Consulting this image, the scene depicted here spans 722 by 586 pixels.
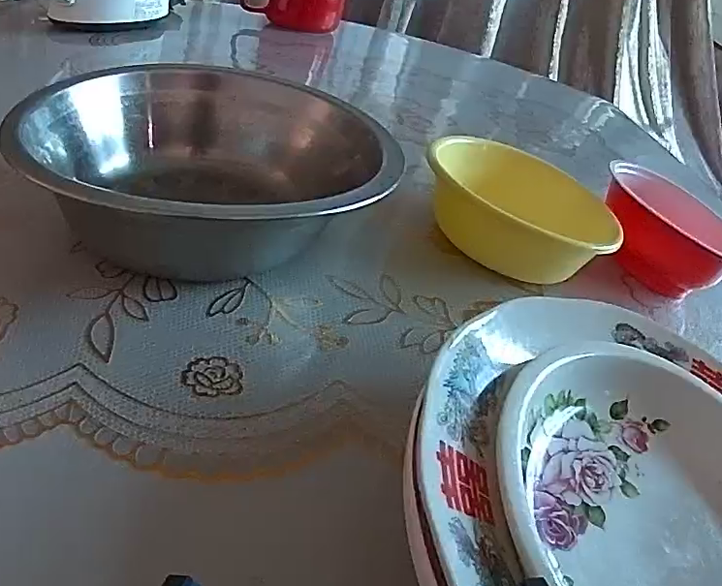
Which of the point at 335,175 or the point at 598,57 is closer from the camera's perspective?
the point at 335,175

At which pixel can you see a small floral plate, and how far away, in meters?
(677,528), 0.180 meters

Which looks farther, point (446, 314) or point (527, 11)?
point (527, 11)

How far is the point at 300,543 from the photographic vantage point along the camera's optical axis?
0.159 meters

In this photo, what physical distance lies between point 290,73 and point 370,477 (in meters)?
0.425

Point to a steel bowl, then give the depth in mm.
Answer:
[204, 178], 290 mm

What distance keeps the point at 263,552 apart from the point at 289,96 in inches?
8.95

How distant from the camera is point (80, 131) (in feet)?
0.822

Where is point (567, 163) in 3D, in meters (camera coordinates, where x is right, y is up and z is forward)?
(0.189, 0.128, 0.527)

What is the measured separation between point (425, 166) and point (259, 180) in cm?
14.9

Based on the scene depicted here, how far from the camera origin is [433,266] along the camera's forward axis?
0.989ft

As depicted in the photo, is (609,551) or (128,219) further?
(128,219)

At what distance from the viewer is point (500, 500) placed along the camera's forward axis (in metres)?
0.148

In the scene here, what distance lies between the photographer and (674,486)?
19.6 centimetres

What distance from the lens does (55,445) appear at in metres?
0.162

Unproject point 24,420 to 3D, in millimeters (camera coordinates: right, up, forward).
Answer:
(-107, -36, 165)

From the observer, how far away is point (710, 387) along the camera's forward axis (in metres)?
0.215

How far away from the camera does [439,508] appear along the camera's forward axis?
5.10 inches

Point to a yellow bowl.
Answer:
(517, 209)

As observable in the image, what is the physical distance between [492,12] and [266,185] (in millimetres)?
1663

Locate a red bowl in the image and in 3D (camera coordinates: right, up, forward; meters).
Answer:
[677,238], at (0.191, 0.042, 0.328)
